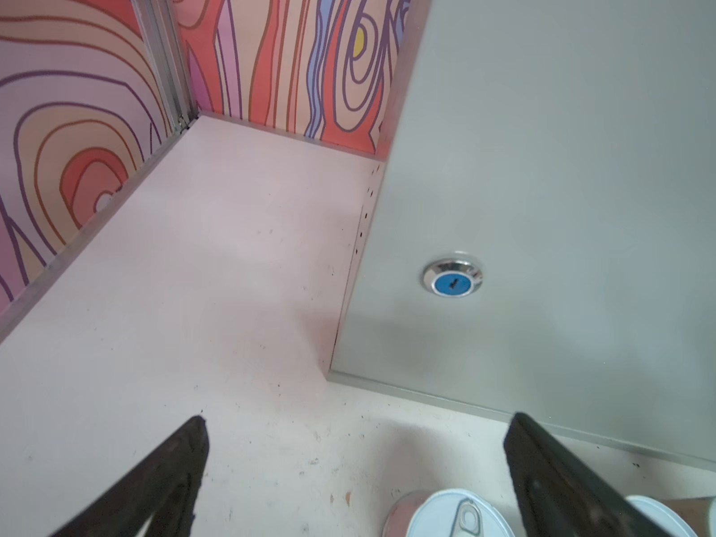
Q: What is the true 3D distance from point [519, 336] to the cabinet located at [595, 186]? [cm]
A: 9.8 cm.
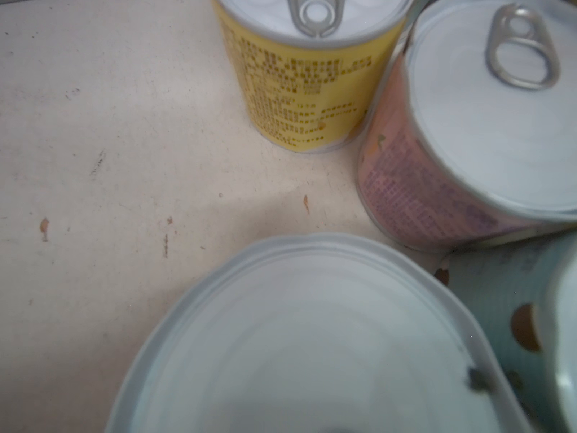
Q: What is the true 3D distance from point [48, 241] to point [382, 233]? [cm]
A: 15.7 cm.
